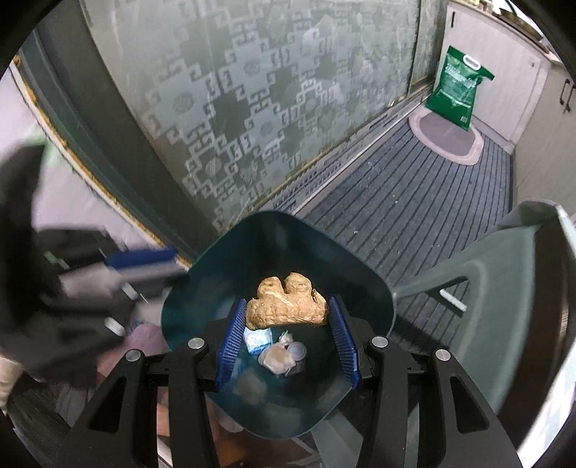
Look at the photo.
deeper object, the crumpled pale wrapper @ (277, 358) vs the knobbly tan ginger root @ (286, 306) ... The crumpled pale wrapper
the striped floor mat @ (414, 202) depth ... 59 cm
the small blue-and-white packet @ (256, 338) camera distance ... 44 cm
